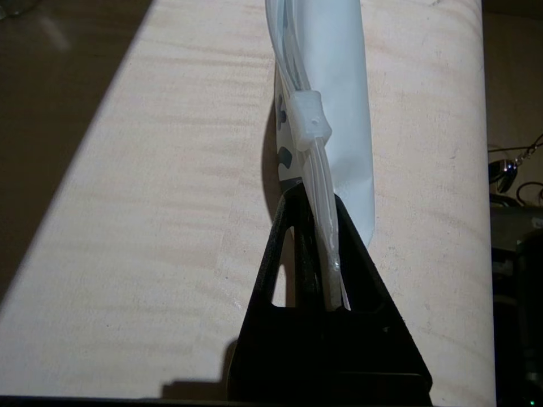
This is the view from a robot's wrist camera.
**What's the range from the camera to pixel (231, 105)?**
About 19.1 cm from the camera.

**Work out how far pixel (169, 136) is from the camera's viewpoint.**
Estimated at 18.2 cm.

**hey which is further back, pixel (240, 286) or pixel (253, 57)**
The farther one is pixel (253, 57).

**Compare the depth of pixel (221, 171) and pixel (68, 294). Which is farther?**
Pixel (221, 171), it's more distant.

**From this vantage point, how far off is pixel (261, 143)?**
Around 18.2 cm.

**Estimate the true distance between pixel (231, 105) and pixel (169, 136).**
approx 3.5 cm

